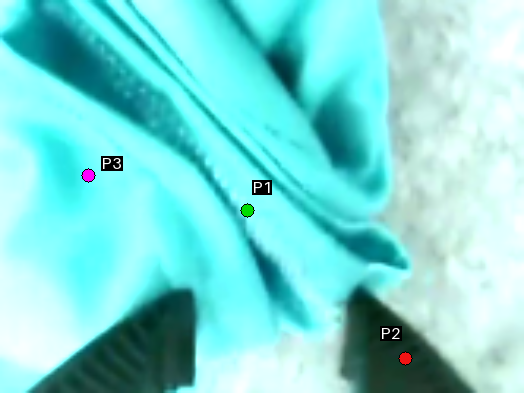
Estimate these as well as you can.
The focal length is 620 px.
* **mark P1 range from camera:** 5 inches
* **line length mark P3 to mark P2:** 3 inches
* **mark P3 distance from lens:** 5 inches
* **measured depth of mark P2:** 4 inches
